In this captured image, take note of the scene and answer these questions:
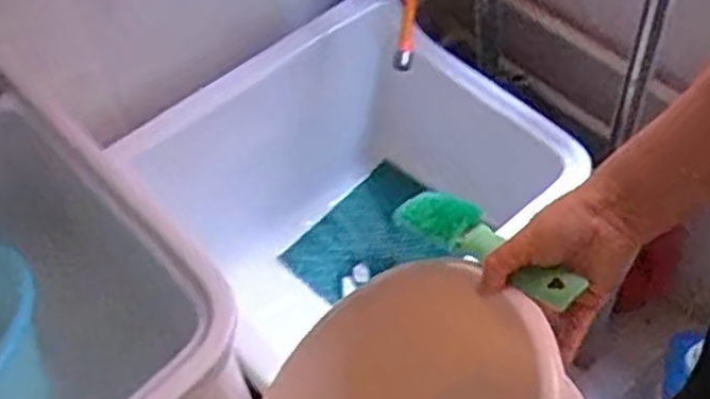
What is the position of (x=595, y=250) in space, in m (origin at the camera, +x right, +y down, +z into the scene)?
(0.158, 0.034, 0.525)

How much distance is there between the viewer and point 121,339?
3.056 ft

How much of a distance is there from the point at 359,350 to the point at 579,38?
2.697ft

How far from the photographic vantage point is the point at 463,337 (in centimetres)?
72.1

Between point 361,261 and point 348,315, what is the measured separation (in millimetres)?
542

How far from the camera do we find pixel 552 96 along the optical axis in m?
1.321

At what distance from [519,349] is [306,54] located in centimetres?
54.1

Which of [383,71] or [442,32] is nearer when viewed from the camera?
[383,71]

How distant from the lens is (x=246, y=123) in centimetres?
109.2

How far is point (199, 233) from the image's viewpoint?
116.7cm

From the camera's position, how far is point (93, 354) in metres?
0.896

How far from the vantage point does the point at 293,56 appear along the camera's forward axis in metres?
1.089

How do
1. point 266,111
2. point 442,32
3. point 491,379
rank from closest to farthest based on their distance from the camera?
point 491,379 < point 266,111 < point 442,32

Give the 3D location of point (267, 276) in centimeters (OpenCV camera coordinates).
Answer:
(-14.1, 12.3, 130.2)

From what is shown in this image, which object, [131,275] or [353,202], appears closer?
[131,275]

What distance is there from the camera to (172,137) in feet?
3.360

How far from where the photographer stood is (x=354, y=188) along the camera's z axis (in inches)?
50.26

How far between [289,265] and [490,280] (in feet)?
2.355

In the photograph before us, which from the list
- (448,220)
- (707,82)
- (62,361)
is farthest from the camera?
(62,361)

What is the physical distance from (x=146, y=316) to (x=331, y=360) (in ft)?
1.122

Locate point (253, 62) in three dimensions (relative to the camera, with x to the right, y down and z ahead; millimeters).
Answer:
(-130, -176, 1041)

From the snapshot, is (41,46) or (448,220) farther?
(41,46)

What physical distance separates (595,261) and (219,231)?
0.755 metres
